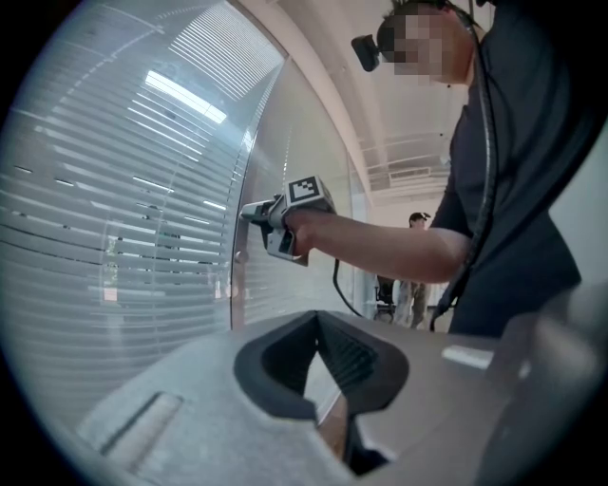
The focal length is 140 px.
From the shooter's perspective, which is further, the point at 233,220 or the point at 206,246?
the point at 233,220

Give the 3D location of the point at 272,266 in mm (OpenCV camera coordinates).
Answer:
(-103, 76, 414)

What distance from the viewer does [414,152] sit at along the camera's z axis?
2.21 metres

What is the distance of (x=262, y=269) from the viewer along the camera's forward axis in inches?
15.01

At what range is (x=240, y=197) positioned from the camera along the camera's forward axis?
34.1 cm

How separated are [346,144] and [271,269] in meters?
1.62

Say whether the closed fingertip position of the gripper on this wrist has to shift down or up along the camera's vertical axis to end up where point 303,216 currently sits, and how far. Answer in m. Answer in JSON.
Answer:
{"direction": "up", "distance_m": 0.093}

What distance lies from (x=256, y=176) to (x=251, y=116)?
0.22 metres

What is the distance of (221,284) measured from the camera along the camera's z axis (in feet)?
0.93

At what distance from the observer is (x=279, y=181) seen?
47.0 cm

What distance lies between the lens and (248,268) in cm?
34.0

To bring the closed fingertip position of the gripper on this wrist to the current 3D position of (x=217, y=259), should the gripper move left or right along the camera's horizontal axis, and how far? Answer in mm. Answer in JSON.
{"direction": "left", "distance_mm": 205}

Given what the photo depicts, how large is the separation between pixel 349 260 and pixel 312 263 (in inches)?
16.01

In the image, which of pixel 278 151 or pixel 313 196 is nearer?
pixel 313 196

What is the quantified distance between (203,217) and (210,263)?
98 mm

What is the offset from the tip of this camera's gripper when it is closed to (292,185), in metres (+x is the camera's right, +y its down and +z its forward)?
(-0.035, -0.154, 0.142)

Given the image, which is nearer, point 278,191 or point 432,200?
point 278,191

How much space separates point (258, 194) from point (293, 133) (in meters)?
0.40

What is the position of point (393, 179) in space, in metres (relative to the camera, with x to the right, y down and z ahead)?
(1.764, -1.242, 2.542)

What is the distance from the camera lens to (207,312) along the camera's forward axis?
24.8 centimetres

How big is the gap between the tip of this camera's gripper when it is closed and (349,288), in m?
1.03

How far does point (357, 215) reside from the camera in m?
1.47

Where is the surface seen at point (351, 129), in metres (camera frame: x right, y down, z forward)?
(0.748, -1.859, 1.988)

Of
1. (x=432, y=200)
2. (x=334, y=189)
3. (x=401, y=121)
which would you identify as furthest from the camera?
(x=432, y=200)

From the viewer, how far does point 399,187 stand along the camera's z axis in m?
2.62

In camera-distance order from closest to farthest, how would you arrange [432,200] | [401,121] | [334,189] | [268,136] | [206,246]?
[206,246]
[268,136]
[334,189]
[401,121]
[432,200]

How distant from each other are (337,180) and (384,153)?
2.38 metres
